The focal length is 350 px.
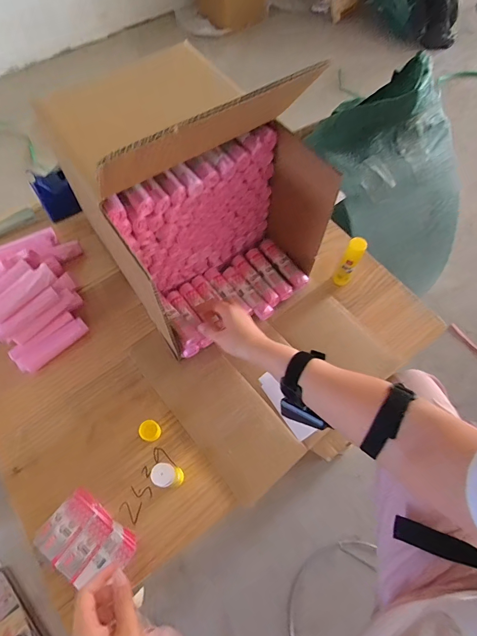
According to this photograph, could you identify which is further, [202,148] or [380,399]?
[202,148]

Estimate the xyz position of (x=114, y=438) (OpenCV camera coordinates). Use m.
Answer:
(-0.206, 0.201, 0.569)

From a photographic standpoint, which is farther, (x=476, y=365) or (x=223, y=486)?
(x=476, y=365)

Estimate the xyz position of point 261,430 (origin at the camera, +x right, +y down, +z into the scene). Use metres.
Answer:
(0.038, 0.185, 0.569)

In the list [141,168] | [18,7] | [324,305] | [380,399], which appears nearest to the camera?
[380,399]

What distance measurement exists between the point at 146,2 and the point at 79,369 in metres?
2.19

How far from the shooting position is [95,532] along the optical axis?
0.48 m

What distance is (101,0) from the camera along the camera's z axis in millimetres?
1830

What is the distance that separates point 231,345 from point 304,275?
24.1 cm

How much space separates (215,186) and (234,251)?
17.4cm

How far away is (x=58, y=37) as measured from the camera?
1848 mm

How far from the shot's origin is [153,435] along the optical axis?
545 mm

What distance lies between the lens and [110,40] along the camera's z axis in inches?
77.53

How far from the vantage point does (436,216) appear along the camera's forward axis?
0.99 m

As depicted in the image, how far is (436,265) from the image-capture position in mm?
1130

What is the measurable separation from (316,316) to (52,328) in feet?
1.61

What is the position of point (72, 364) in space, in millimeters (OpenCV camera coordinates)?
(-297, 83, 611)

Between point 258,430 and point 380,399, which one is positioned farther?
point 258,430

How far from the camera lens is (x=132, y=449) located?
1.840 ft

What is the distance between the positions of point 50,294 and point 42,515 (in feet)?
1.14

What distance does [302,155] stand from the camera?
0.52 m

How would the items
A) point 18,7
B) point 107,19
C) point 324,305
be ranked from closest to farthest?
1. point 324,305
2. point 18,7
3. point 107,19

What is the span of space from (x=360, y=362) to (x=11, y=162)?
1683 millimetres
